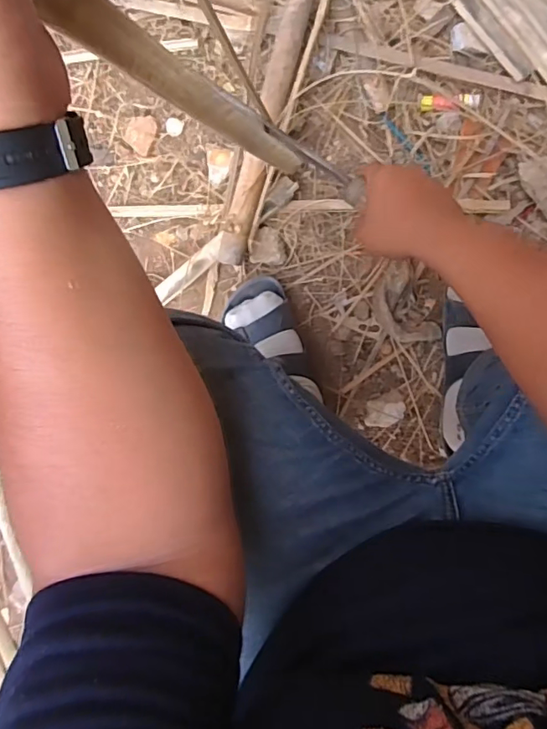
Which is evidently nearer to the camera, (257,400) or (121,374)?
(121,374)

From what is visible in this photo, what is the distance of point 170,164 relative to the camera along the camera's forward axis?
2.312 feet

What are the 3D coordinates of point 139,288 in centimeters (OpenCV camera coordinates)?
(-6.5, -3.7, 24.3)

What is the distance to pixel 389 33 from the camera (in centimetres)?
63.5

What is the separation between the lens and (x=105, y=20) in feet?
0.847

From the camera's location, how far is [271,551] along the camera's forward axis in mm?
353

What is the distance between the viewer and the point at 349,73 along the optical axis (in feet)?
2.173

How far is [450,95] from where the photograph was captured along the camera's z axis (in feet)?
2.088

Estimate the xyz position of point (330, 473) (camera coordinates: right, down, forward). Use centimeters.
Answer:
(4.2, 7.9, 38.3)

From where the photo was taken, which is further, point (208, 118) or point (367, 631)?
point (208, 118)

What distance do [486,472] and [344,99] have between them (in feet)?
1.713

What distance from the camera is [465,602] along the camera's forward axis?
302 mm

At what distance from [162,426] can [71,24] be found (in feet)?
0.685

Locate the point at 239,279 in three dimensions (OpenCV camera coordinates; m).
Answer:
(-0.048, -0.123, 0.716)

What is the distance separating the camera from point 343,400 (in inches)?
28.44

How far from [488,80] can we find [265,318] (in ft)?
1.402

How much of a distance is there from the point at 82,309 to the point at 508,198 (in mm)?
635

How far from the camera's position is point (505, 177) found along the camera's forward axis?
66.6 cm

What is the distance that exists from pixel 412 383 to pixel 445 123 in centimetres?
35.8

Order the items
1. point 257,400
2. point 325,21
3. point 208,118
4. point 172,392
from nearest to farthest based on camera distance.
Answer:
point 172,392 → point 257,400 → point 208,118 → point 325,21

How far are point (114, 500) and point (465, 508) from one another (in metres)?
0.278

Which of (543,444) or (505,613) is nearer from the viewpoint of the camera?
(505,613)

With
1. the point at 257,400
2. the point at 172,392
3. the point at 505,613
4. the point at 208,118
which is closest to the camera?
the point at 172,392
